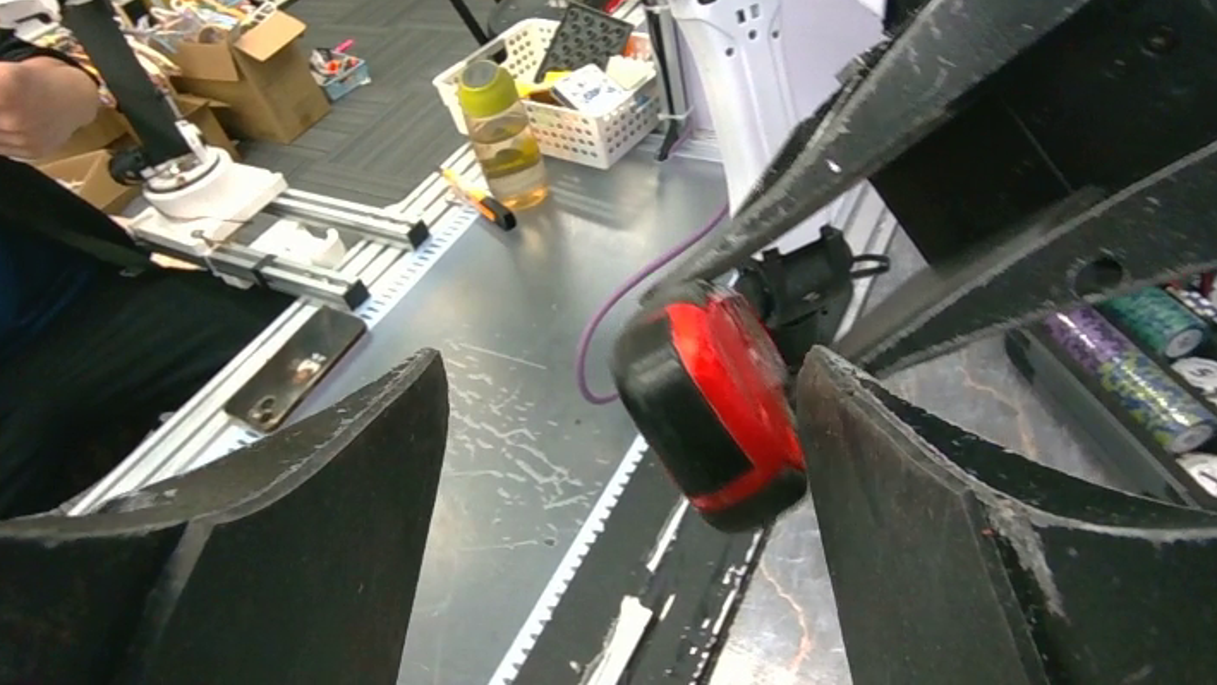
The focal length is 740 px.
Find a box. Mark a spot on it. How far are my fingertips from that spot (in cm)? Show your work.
Where the fingertips would meet: at (621, 359), depth ≈ 15.0 cm
Box: at (246, 71), depth ≈ 257.2 cm
Forward = object depth − fingertip depth = 257.2 − 15.0 = 242.2 cm
Right of the fingertips ≈ -133.5 cm
Down from the fingertips ≈ -72.9 cm
Straight-line distance = √(forward² + right² + down²) = √(242.2² + (-133.5)² + (-72.9)²) = 286.0 cm
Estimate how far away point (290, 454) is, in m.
0.090
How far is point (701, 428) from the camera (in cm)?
10.1
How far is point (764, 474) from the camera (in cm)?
10.4
